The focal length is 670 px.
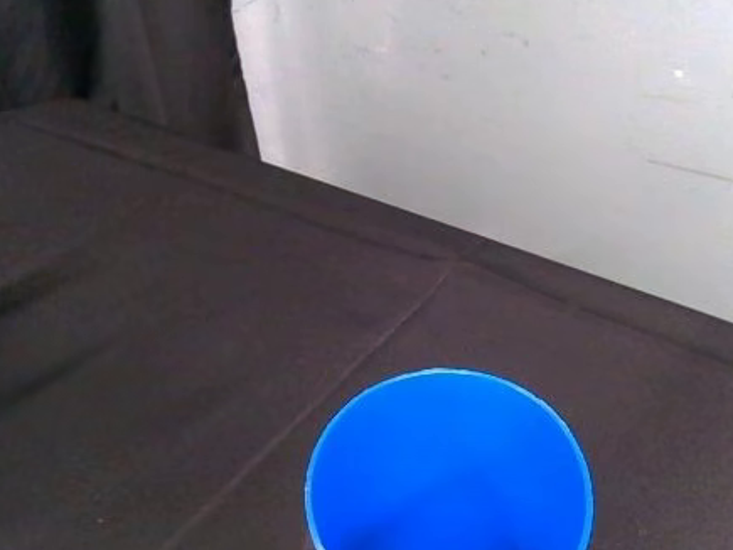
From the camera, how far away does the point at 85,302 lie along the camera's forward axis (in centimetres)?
47.2

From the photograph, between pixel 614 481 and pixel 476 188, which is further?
pixel 476 188

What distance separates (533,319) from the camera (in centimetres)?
41.0

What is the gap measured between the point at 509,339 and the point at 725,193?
1.165 ft

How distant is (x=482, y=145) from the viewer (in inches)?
30.92

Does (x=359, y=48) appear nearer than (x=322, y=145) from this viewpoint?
Yes

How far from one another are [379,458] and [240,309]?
11.63 inches

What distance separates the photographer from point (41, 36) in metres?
0.768

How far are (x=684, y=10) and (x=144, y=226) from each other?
1.609 feet

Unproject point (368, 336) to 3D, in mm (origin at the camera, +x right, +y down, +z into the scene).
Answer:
(1, 39, 413)

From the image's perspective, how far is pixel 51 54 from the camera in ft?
2.571

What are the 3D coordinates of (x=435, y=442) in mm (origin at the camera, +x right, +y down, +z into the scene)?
(18, 43, 168)

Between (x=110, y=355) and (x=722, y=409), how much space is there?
36.1 cm

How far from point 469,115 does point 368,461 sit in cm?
66.4

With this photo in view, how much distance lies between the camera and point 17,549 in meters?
0.316

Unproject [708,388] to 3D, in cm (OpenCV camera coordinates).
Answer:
(18.7, 6.2, 35.1)

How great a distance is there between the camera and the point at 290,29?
904mm

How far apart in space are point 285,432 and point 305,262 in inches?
6.20

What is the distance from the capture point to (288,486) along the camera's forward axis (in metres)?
0.329

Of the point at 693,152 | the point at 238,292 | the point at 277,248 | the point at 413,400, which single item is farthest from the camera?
the point at 693,152

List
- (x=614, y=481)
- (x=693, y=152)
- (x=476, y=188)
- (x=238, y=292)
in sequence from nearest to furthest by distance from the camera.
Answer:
(x=614, y=481), (x=238, y=292), (x=693, y=152), (x=476, y=188)

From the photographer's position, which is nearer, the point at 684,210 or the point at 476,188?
the point at 684,210

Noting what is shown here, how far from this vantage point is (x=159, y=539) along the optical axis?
31.3cm
